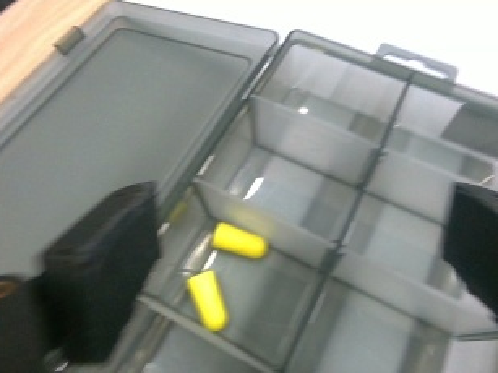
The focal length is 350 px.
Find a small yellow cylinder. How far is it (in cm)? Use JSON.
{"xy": [203, 282], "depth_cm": 15.5}
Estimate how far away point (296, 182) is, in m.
0.189
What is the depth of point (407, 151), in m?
0.196
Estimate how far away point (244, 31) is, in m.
0.207
